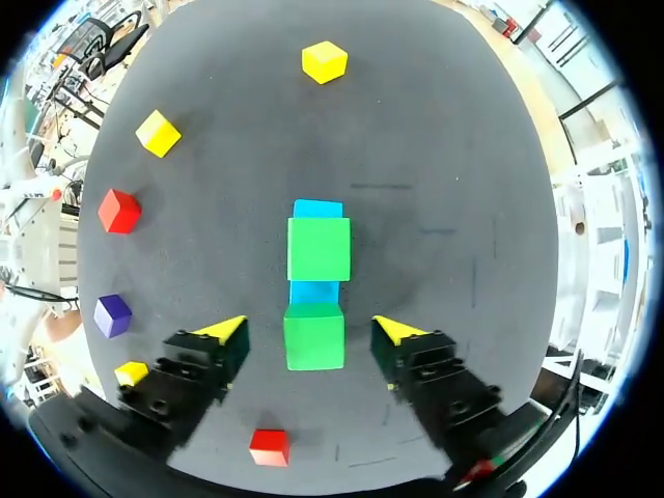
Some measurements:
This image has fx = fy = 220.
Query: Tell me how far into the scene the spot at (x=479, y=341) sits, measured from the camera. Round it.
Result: About 16 cm.
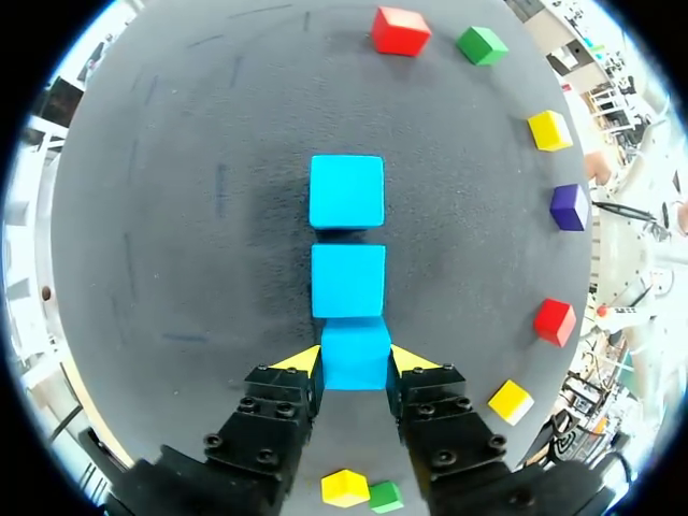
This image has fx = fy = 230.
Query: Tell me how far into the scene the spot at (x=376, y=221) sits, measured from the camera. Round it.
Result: About 9 cm.
